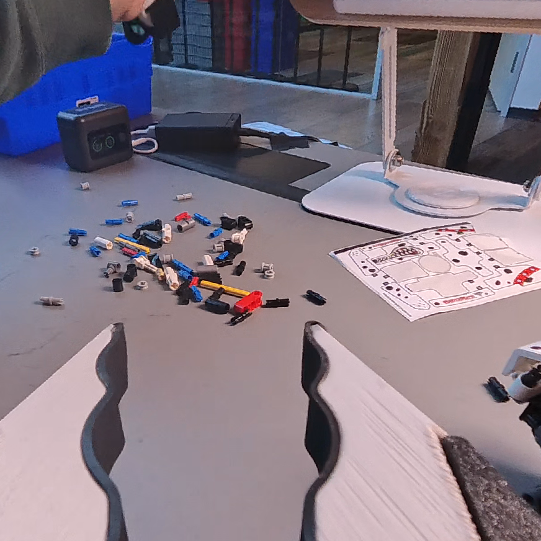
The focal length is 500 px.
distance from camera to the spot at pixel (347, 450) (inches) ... 3.4
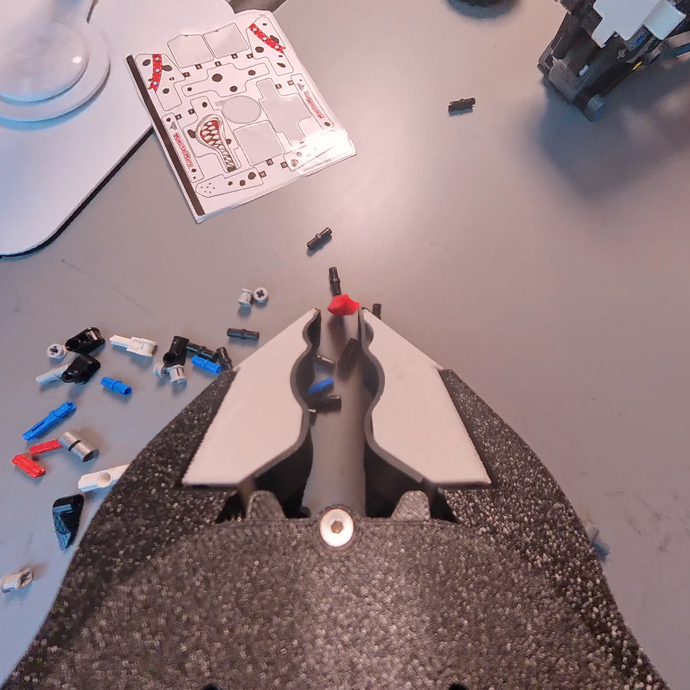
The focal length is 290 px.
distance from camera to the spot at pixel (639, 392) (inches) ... 5.9
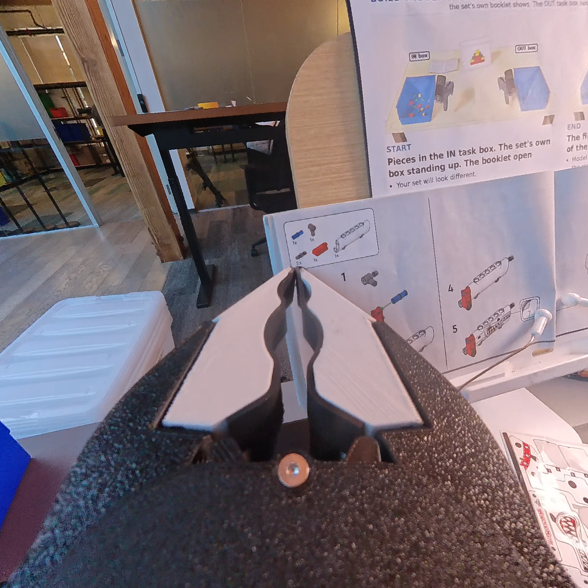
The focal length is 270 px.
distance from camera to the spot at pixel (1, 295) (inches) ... 83.1
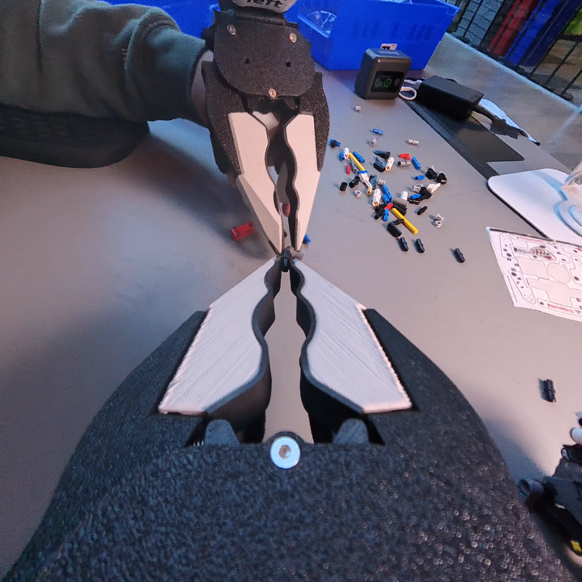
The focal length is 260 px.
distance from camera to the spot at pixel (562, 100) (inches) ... 111.8
